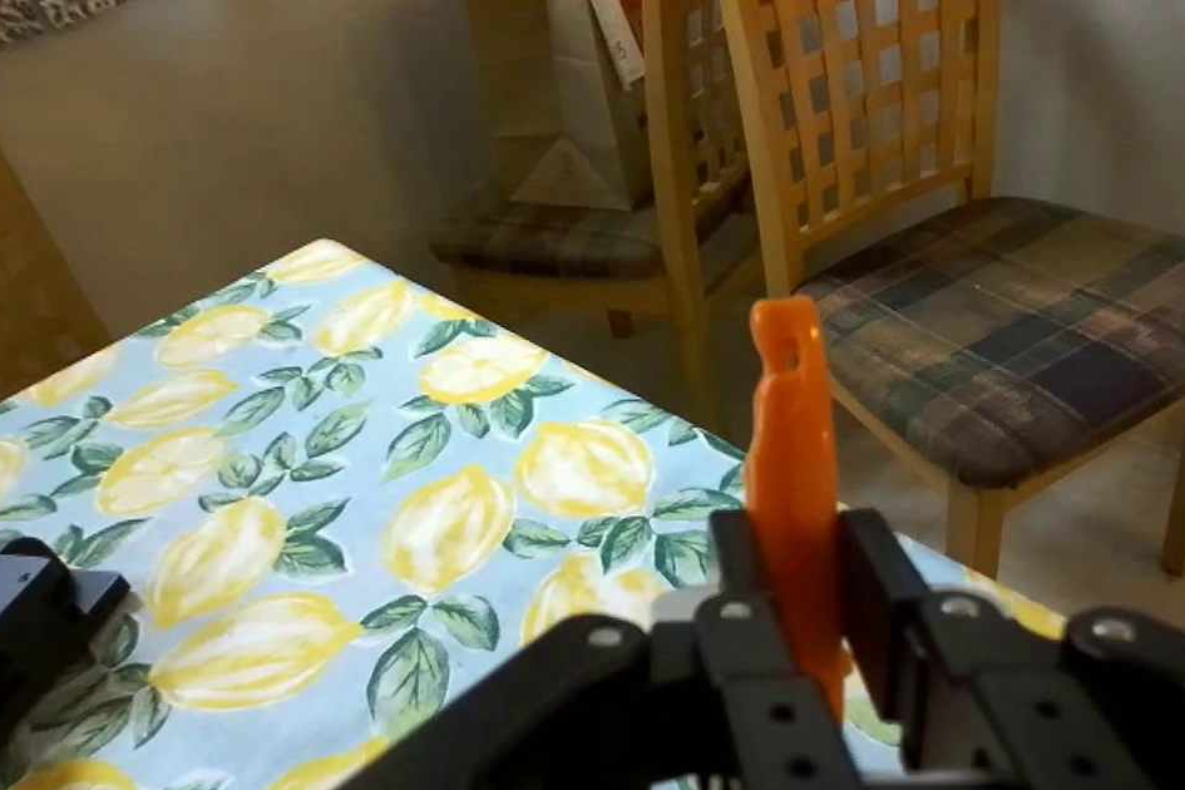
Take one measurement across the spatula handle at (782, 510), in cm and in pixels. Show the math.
Actual span ≈ 1.6 cm
Opposite edges: (748, 512), (838, 507)
Apparent span = sqrt((838 - 748)^2 + (512 - 507)^2) = 90 px
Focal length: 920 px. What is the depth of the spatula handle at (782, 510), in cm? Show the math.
Depth = focal length * actual span / apparent span = 920 * 1.6 / 90 = 16.4 cm
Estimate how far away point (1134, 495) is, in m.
1.38
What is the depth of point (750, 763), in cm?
8.9
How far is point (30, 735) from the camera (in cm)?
41.0
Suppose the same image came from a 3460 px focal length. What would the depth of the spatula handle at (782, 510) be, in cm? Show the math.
Depth = focal length * actual span / apparent span = 3460 * 1.6 / 90 = 61.5 cm
